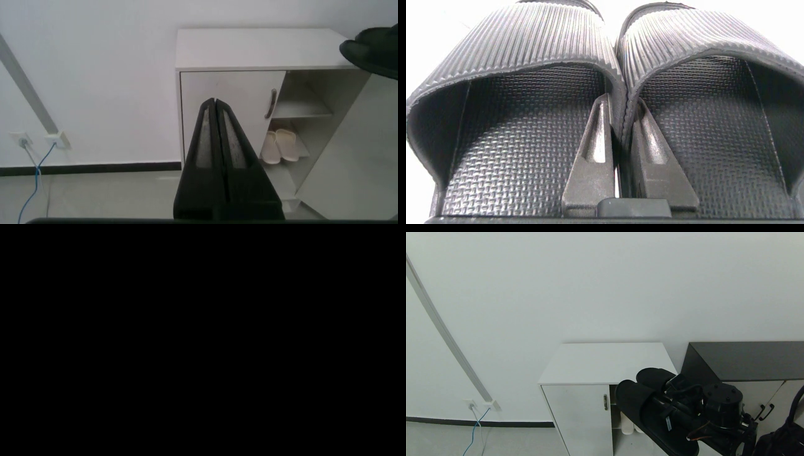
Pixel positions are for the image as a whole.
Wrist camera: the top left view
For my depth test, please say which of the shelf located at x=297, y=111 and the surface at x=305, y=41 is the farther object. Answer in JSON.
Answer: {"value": "shelf located at x=297, y=111"}
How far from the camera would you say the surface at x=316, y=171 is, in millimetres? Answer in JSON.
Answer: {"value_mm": 766}
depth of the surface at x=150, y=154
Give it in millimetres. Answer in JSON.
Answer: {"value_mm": 1085}
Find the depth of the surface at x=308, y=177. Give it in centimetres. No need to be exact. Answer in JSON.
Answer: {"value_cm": 80}
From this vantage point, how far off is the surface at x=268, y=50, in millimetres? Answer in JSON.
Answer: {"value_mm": 523}
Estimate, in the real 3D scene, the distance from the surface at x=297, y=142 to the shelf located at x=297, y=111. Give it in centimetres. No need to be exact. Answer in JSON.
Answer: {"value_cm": 24}
